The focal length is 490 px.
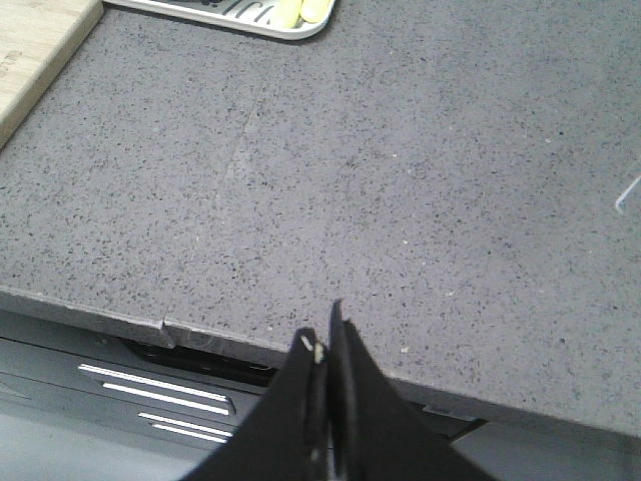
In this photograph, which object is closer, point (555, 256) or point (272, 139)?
point (555, 256)

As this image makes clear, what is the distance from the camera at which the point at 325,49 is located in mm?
423

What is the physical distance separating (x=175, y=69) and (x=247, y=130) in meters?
0.09

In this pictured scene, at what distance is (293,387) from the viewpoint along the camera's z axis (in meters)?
0.09

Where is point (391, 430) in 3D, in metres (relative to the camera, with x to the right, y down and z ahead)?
(0.011, 0.029, 0.072)

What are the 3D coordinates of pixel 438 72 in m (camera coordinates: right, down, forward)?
(0.101, -0.131, 0.416)

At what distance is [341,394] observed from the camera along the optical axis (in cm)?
8.6

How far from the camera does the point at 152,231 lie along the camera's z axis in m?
0.32

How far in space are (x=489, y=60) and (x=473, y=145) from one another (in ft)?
0.33

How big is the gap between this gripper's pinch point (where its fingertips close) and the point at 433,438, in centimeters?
4.8

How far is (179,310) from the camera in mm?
295

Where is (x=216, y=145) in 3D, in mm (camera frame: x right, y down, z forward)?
(-74, -61, 362)

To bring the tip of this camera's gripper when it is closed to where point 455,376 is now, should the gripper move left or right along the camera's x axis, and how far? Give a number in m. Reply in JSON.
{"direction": "right", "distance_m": 0.075}

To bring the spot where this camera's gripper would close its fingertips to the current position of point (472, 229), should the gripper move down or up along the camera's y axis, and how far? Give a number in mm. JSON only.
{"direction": "up", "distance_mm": 31}

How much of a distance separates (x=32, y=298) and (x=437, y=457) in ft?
0.97

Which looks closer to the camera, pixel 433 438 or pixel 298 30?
pixel 433 438

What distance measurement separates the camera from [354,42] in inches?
16.94

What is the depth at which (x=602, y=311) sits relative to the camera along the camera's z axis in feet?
1.01

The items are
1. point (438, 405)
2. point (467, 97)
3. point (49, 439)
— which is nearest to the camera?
point (438, 405)

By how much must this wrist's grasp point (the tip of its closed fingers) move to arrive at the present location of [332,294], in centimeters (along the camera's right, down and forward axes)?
(0.6, 0.8, 18.8)

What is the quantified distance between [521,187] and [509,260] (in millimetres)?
63

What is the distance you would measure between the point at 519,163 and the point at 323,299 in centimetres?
18.5

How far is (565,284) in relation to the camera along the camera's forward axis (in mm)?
316

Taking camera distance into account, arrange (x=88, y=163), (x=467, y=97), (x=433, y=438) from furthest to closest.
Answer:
(x=467, y=97) → (x=88, y=163) → (x=433, y=438)

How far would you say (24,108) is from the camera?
0.36m

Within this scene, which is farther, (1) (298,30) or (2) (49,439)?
(2) (49,439)

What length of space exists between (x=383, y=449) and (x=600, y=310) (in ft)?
0.96
